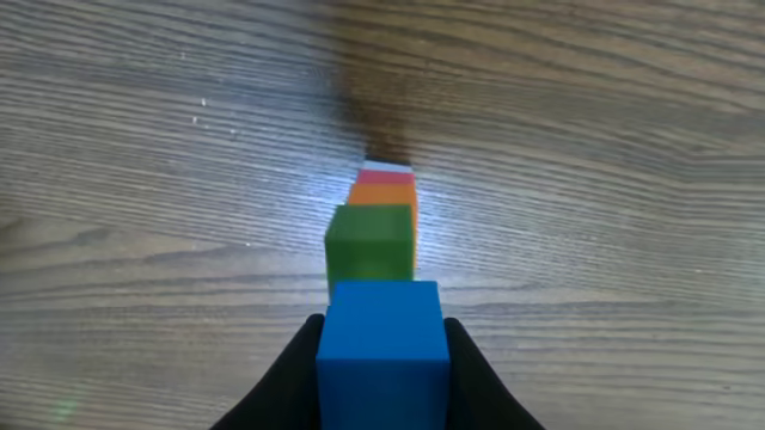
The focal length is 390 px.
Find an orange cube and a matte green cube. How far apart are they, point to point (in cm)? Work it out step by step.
Orange cube: at (385, 192), depth ~ 15.1 cm
Matte green cube: at (372, 244), depth ~ 11.4 cm
Gap in the image plane ~ 1.8 cm
Depth gap = 15.1 - 11.4 = 3.7 cm
Distance = sqrt(gap in the image plane**2 + depth gap**2) = sqrt(1.8**2 + 3.7**2) = 4.1 cm
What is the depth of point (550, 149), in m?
0.204
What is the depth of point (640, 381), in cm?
25.8
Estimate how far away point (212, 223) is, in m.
0.225
